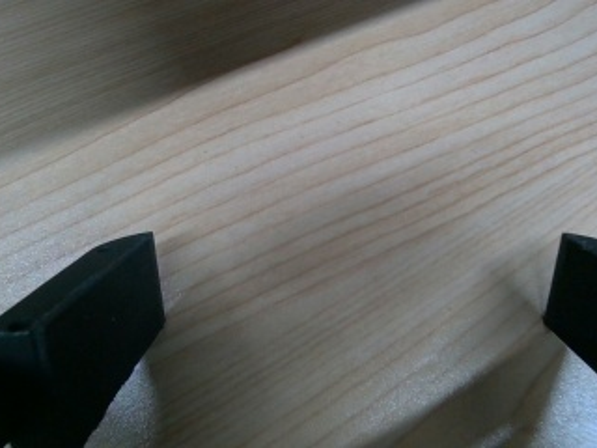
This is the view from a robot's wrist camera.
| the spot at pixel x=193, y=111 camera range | 0.143 m |
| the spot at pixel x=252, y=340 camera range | 0.116 m |
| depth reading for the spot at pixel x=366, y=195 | 0.132 m |
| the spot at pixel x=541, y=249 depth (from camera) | 0.125 m |
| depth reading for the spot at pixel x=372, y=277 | 0.122 m |
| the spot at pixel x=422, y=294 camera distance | 0.120 m |
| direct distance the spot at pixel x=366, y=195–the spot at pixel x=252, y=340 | 0.058 m |
